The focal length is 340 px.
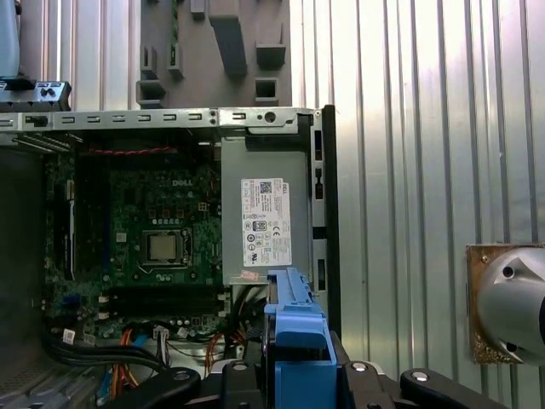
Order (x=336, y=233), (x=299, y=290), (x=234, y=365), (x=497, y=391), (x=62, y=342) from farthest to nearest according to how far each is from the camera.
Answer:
(x=497, y=391)
(x=62, y=342)
(x=336, y=233)
(x=299, y=290)
(x=234, y=365)

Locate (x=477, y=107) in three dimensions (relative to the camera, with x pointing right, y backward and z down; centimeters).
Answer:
(28.7, -46.8, -14.2)

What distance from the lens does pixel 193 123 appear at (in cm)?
28.8

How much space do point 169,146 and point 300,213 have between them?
132mm

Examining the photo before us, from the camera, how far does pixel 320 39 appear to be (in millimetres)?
471

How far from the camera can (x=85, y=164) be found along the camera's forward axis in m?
0.387

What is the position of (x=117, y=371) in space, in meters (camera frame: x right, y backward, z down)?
(-0.176, -0.376, 0.184)

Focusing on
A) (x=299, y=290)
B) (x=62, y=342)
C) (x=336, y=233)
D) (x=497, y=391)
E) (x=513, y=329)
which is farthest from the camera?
(x=497, y=391)

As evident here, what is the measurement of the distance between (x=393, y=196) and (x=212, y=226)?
24.9cm

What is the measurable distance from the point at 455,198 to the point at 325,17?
0.312 m

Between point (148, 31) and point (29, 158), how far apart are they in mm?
227

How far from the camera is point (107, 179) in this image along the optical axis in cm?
43.7

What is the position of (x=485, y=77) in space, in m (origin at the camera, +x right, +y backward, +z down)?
(0.301, -0.470, -0.185)

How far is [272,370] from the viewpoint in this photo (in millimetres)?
116

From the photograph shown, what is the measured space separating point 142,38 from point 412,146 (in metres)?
0.401

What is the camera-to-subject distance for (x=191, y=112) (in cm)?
28.8

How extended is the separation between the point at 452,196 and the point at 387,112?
0.147 m

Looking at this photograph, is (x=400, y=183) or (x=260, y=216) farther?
(x=400, y=183)

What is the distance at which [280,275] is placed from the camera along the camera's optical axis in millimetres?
194

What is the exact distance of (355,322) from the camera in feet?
1.492

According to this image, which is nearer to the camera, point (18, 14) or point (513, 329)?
point (513, 329)

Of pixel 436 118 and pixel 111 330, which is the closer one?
pixel 111 330

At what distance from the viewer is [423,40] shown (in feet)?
1.548
